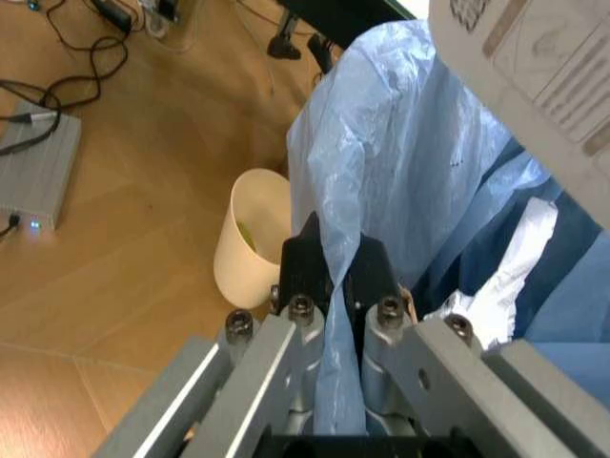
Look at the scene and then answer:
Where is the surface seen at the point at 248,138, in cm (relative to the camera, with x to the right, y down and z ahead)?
(-21.8, -27.4, 120.4)

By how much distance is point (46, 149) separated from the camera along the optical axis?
2.502ft

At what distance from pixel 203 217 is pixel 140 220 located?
0.18m

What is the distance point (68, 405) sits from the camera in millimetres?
627

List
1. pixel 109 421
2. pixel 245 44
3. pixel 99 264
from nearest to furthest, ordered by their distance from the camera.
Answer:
pixel 109 421 < pixel 99 264 < pixel 245 44

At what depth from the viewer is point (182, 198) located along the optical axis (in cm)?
94.7

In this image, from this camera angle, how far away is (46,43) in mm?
925

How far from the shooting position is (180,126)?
3.476ft

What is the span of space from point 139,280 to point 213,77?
0.72 metres

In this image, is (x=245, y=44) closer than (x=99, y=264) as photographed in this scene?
No

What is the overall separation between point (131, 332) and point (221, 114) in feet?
2.28

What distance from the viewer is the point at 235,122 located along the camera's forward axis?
1207 millimetres

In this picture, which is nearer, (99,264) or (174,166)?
(99,264)

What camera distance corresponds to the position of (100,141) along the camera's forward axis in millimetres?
889

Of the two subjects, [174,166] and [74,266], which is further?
[174,166]

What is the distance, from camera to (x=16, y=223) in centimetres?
70.0

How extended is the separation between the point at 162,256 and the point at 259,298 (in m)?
0.28

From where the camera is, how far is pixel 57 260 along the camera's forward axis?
72.0 cm

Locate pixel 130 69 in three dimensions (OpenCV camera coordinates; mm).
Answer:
(-599, -421, 1049)

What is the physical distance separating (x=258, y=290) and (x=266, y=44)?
1.11 m

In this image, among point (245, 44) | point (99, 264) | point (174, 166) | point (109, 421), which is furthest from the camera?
point (245, 44)

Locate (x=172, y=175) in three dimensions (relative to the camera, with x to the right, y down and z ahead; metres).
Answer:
(-0.415, -0.135, 0.964)

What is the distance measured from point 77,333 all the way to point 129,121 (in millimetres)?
516
